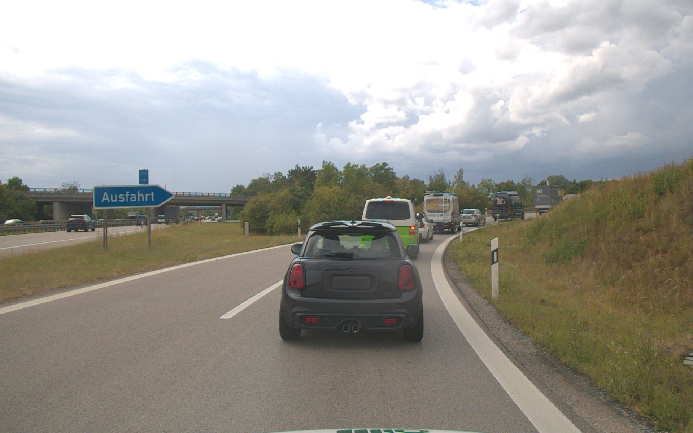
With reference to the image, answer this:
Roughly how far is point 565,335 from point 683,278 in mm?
5235

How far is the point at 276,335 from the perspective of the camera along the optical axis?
22.3 feet

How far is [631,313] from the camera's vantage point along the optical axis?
9.94 meters

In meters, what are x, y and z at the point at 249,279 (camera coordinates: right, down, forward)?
(-2.37, 1.45, 13.44)

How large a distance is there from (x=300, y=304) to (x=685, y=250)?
916cm

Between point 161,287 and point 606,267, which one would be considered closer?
point 161,287

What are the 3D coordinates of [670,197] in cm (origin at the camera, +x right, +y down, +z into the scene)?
(915, -41, 1677)

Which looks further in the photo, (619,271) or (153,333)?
(619,271)

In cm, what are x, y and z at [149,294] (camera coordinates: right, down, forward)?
(-374, 144, 1078)

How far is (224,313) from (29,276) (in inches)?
299

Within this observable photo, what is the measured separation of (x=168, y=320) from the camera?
8360mm

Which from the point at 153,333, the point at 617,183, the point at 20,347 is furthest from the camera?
the point at 617,183

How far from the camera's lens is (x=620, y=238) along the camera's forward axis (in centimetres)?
1658

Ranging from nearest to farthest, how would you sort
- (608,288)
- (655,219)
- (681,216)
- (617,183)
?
(608,288)
(681,216)
(655,219)
(617,183)

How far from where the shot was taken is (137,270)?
14768 mm

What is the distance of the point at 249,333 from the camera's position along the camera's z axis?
291 inches

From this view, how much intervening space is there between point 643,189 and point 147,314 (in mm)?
15854

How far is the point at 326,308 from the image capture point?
256 inches

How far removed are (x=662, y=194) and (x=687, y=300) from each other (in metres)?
9.60

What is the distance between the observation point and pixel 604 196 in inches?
951

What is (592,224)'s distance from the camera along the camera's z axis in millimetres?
20061

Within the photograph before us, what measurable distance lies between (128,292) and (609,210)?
1622 cm

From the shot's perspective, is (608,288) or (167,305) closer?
(167,305)
